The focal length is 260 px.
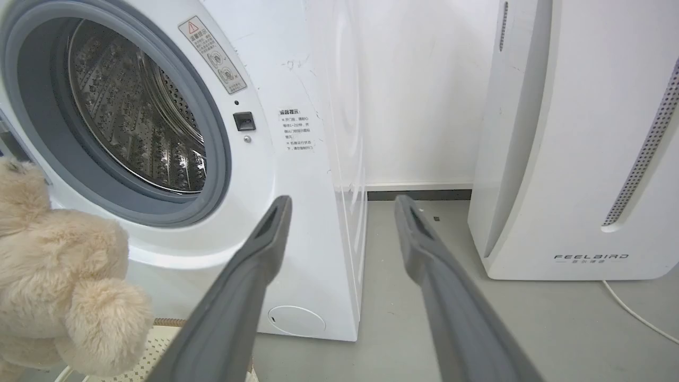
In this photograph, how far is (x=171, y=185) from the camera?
514 millimetres

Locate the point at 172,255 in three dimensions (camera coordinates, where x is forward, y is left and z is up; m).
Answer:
(0.475, 0.302, -0.125)

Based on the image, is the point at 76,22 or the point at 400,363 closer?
the point at 76,22

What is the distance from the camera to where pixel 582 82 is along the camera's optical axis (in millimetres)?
347

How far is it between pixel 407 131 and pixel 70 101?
75.4 cm

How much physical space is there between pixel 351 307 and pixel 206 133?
0.361m

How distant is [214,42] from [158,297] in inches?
20.71

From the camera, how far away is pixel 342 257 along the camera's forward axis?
1.264 feet

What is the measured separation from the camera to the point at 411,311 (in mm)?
590

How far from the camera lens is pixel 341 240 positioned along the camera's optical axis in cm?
36.7

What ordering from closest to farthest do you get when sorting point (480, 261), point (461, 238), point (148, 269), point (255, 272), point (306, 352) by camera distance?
point (255, 272), point (148, 269), point (306, 352), point (480, 261), point (461, 238)

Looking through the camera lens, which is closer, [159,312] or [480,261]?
[159,312]

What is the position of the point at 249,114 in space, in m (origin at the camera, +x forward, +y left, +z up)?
(0.303, 0.102, 0.084)

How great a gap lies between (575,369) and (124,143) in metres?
0.963

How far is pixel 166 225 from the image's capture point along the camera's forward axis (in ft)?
1.427

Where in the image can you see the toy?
(58, 275)

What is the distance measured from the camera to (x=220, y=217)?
406mm

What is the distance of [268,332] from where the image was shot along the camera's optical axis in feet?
1.819
